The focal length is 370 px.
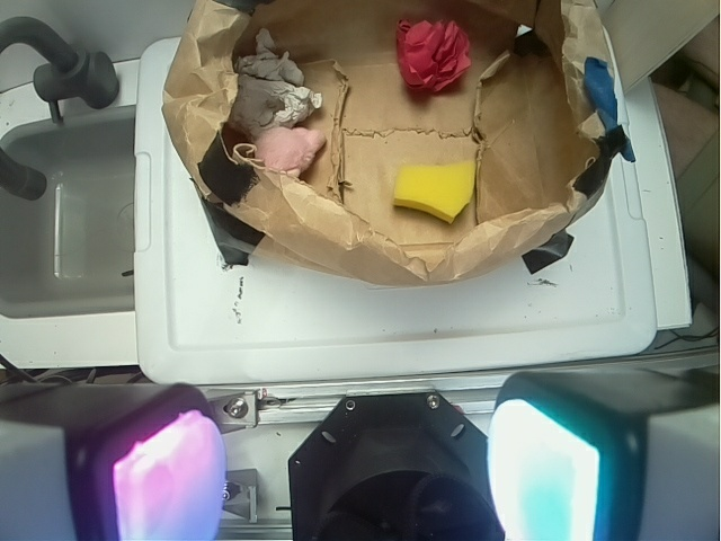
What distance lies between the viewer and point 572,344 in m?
0.276

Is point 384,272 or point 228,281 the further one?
point 228,281

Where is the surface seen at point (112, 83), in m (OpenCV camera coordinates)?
(-0.208, -0.173, 0.316)

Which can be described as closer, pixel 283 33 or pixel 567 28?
pixel 567 28

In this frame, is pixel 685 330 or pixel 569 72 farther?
pixel 685 330

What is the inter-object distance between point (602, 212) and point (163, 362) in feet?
1.205

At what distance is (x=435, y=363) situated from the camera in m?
0.277

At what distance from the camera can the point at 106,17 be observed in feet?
0.917

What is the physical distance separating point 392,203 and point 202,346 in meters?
0.184

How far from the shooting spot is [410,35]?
0.249 metres

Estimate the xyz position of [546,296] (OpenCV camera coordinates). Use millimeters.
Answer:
(157, 16, 280)

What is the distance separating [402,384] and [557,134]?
0.741 ft

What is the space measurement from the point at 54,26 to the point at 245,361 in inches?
12.52

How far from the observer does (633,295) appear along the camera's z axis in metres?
0.278

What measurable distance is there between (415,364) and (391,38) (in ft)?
0.844

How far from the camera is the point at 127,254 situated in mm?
365

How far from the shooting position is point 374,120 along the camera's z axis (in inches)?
11.49

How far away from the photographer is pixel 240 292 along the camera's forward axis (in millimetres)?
288

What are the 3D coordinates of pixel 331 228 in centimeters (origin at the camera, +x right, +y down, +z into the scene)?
(-0.5, -2.1, 16.7)

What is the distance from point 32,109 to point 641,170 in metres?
0.563

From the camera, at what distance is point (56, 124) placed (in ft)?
1.087
